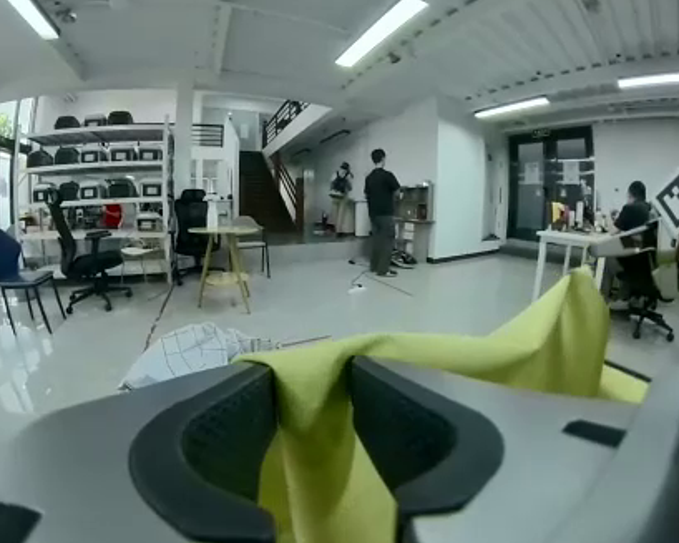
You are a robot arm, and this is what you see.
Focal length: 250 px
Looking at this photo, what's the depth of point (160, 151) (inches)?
about 88in

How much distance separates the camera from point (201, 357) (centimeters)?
about 70cm

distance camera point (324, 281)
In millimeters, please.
about 2973mm

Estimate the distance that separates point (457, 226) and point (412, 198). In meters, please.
about 0.92m

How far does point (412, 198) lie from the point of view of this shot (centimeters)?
about 412cm

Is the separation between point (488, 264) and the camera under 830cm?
yes

